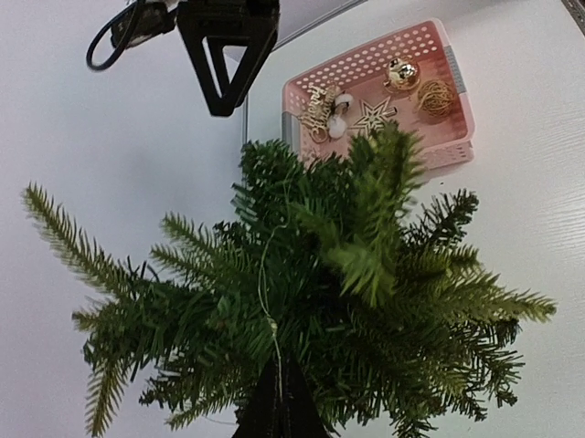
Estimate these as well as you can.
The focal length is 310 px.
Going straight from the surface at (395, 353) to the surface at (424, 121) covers 39.1 centimetres.
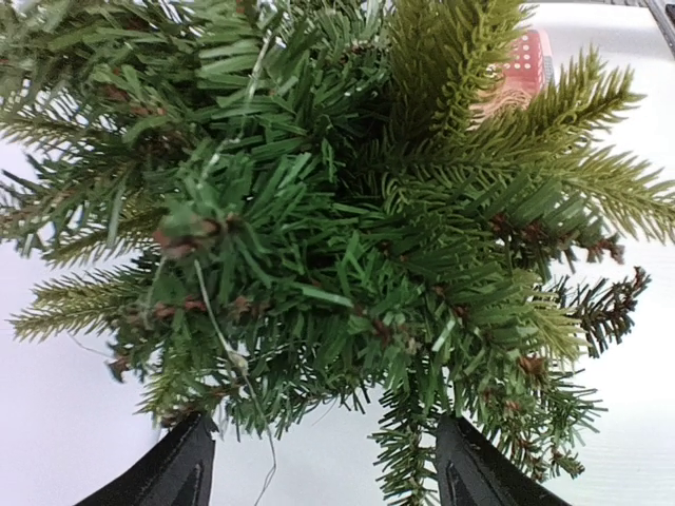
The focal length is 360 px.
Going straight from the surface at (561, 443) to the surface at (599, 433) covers 20.1 centimetres.
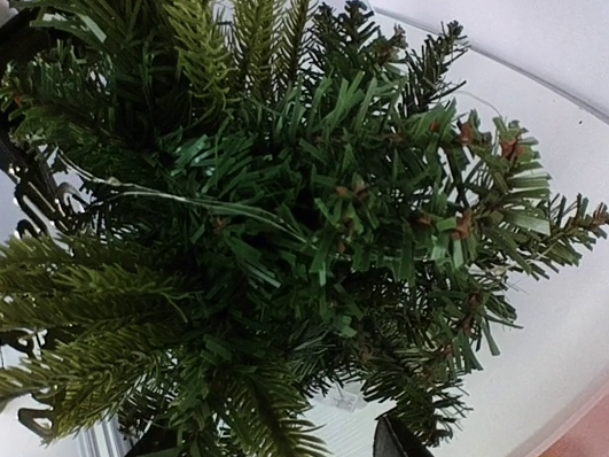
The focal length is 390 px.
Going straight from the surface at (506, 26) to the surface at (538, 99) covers 11.2 centimetres.
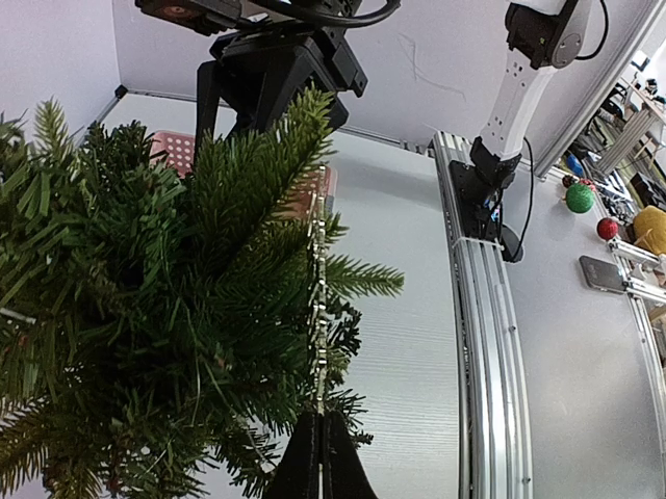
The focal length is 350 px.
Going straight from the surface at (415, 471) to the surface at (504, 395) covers 17.5 centimetres.
